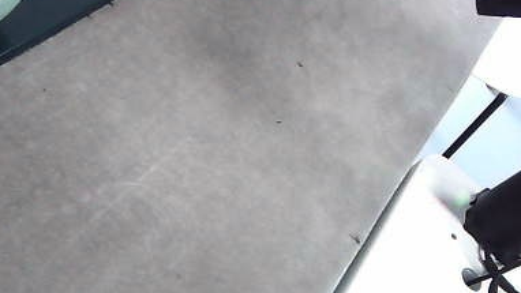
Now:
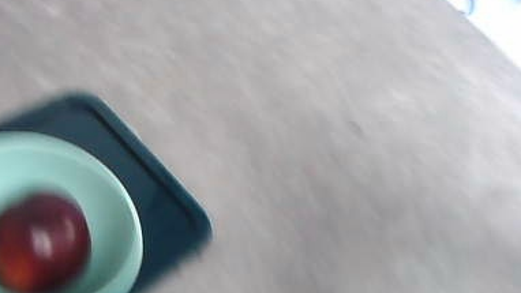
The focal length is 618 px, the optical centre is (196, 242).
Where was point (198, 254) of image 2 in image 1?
[110, 1]
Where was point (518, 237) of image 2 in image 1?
[428, 21]
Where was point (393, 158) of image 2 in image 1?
out of view
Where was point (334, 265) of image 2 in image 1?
[250, 26]
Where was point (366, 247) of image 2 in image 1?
[281, 14]
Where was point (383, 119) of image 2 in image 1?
out of view
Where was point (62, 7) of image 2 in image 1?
out of view
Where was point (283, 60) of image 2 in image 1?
out of view
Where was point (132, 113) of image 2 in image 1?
out of view
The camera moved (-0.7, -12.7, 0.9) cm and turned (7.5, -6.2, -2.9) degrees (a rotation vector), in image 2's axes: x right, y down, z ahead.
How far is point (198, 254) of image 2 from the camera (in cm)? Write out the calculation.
Match in image 1: (110, 1)
Lens distortion: small
Corrected for the turn = (110, 1) rotated by (-7.5, 6.2, 2.9) degrees = (189, 90)
Parallax in y = 90 - 254 = -164 px
Pixels from centre = 90 - 242 = -152 px
Depth = (focal length * move down - pixels from centre * move ahead) / parallax = (618 * (-12.7) - (-152) * 0.9) / (-164) = (-7848.6 - (-136.8)) / (-164) = -7711.8 / (-164) = 47.0 cm
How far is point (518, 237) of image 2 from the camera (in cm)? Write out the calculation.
Match in image 1: (428, 21)
Lens distortion: small
Corrected for the turn = (428, 21) rotated by (-7.5, 6.2, 2.9) degrees = (507, 114)
Parallax in y = 114 - 237 = -123 px
Pixels from centre = 114 - 242 = -128 px
Depth = (focal length * move down - pixels from centre * move ahead) / parallax = (618 * (-12.7) - (-128) * 0.9) / (-123) = (-7848.6 - (-115.2)) / (-123) = -7733.4 / (-123) = 62.9 cm
